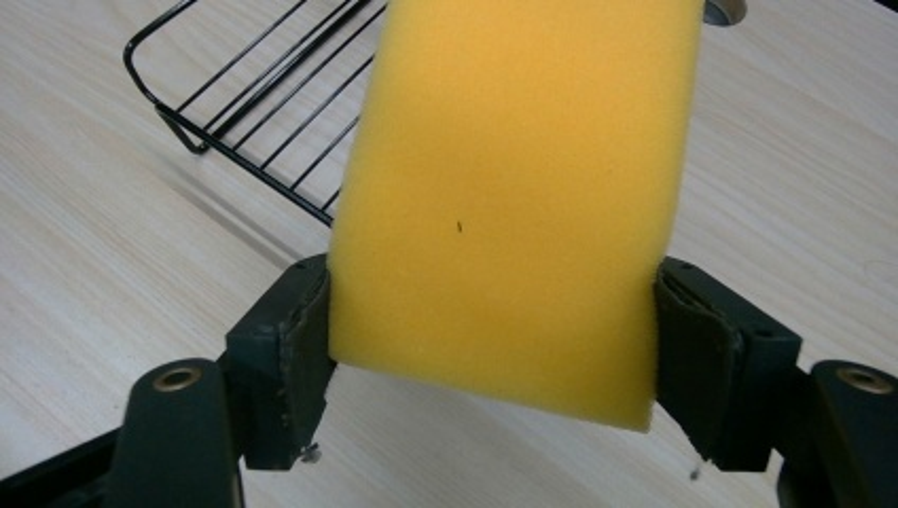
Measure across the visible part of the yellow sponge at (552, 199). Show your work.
Real span ≈ 6.6 cm
Edge pixels: (348, 174), (672, 215)
Span in the image = √((672 − 348)² + (215 − 174)²) = 327 px
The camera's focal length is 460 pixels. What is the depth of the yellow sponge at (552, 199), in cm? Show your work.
Depth = focal length × real span ÷ span in the image = 460 × 6.6 ÷ 327 = 9.3 cm
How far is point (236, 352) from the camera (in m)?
0.068
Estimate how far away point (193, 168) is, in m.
0.244
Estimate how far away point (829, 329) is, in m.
0.242
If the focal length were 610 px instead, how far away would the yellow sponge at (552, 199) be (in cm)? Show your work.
Depth = focal length × real span ÷ span in the image = 610 × 6.6 ÷ 327 = 12.3 cm
